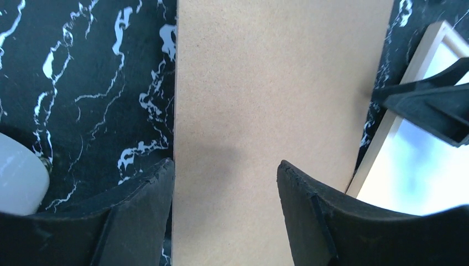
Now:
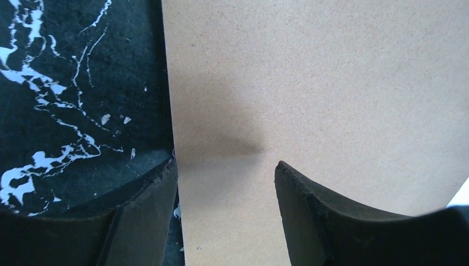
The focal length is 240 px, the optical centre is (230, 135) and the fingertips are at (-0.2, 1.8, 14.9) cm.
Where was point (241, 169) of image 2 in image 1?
[227, 170]
